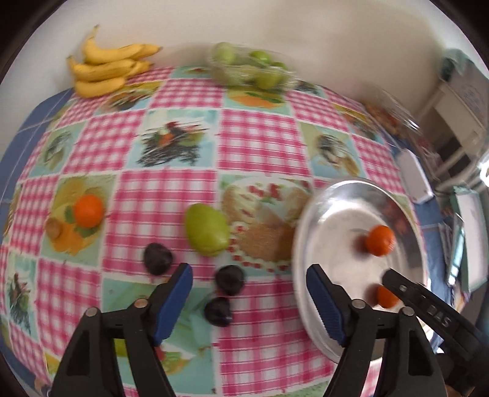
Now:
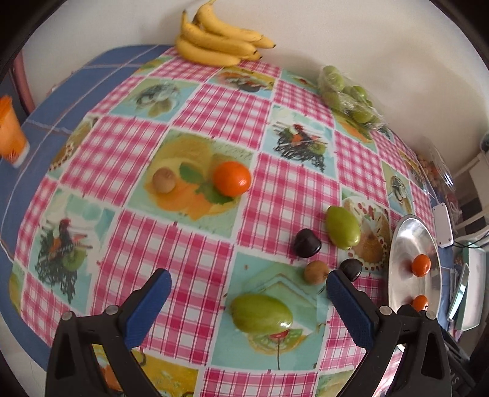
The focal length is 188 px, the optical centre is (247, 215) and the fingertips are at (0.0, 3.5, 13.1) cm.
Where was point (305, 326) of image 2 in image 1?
[182, 349]
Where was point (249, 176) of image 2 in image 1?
[101, 202]
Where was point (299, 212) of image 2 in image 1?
[158, 223]
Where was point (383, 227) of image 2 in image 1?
[300, 206]
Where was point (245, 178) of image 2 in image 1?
[93, 207]
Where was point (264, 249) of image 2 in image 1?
[124, 272]
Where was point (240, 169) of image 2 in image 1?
[88, 201]
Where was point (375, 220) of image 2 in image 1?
[285, 200]
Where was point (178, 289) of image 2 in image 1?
[73, 315]
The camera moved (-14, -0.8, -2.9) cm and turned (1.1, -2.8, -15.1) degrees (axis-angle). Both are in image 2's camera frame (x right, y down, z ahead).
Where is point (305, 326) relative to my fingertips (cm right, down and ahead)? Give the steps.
In image 1: (182, 349)
Lens distortion: too large to triangulate
Depth ≈ 16.1 cm
Right of the camera ≈ 5.8 cm
Down from the camera ≈ 11.3 cm
Offset = (right, down, depth) - fingertips = (5.8, 11.3, 16.1) - (0.0, 3.5, 13.1) = (5.8, 7.8, 3.0) cm
Is that point where the fingertips would close? no
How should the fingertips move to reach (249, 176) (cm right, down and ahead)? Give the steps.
In image 1: (101, 202)
Lens distortion: too large to triangulate
Depth ≈ 18.1 cm
Right of the camera = (x - centre x) · depth / focal length = (249 - 247) · 18.1 / 188 = 0.2 cm
Down from the camera = (y - centre y) · depth / focal length = (176 - 215) · 18.1 / 188 = -3.8 cm
Offset = (right, down, depth) - fingertips = (0.2, -3.8, 18.1) - (0.0, 3.5, 13.1) = (0.2, -7.3, 5.0) cm
Is that point where the fingertips would close? no
